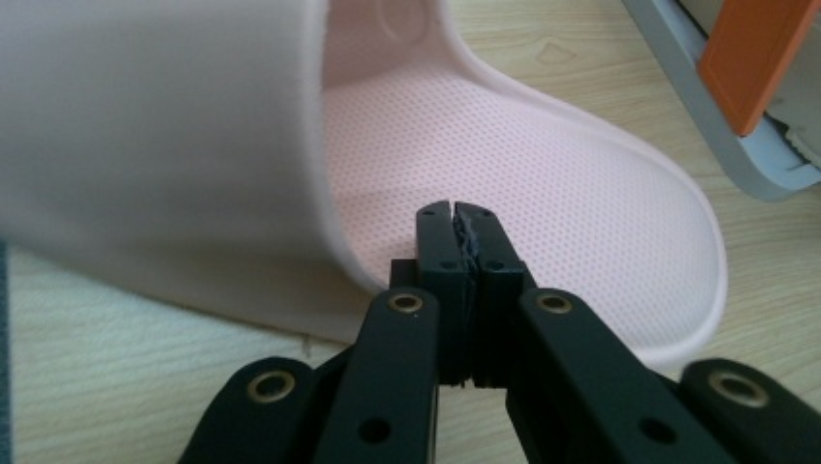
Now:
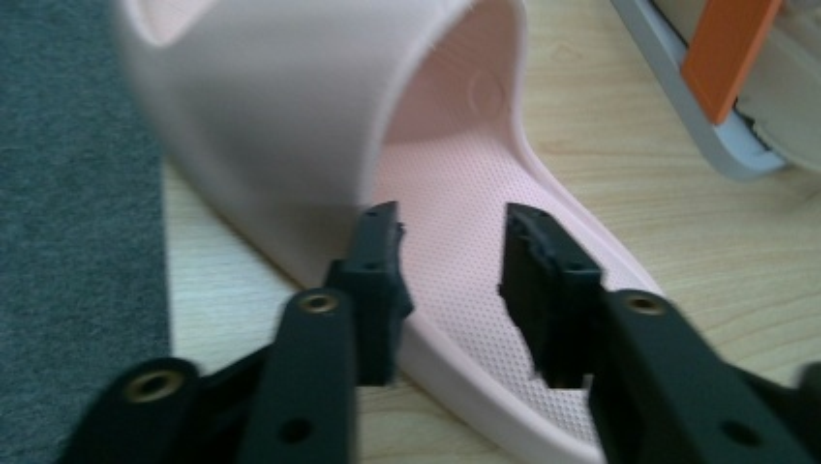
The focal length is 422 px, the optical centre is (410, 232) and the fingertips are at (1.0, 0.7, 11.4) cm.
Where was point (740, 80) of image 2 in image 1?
[776, 80]
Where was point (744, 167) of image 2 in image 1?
[774, 184]
